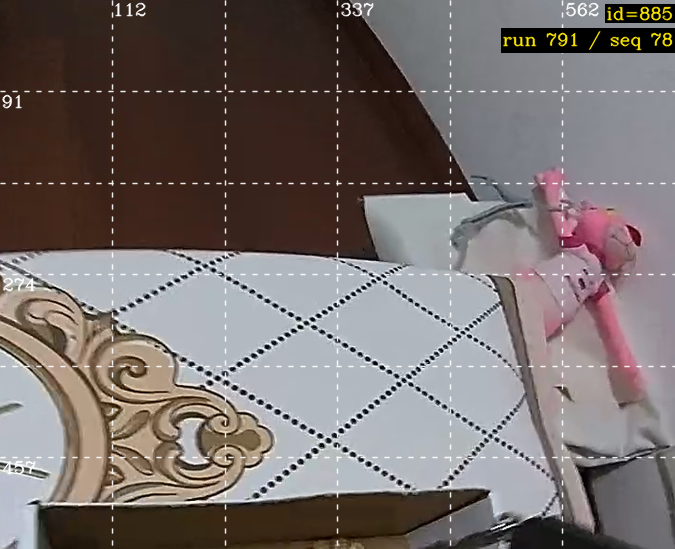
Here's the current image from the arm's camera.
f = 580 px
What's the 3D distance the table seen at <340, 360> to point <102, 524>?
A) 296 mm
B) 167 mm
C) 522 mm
B) 167 mm

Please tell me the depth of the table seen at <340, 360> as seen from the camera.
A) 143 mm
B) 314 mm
B) 314 mm

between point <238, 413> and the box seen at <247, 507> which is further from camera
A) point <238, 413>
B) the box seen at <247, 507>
A) point <238, 413>

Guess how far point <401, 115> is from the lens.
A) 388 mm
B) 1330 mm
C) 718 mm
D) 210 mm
B) 1330 mm

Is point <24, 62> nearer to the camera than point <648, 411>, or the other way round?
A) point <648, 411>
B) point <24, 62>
A) point <648, 411>

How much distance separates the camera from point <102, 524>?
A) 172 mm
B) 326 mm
A) 172 mm

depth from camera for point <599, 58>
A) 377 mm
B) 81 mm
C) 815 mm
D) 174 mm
C) 815 mm

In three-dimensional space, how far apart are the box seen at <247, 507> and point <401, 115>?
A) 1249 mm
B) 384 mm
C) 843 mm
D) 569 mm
A) 1249 mm

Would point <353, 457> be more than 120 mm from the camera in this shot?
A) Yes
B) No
A) Yes

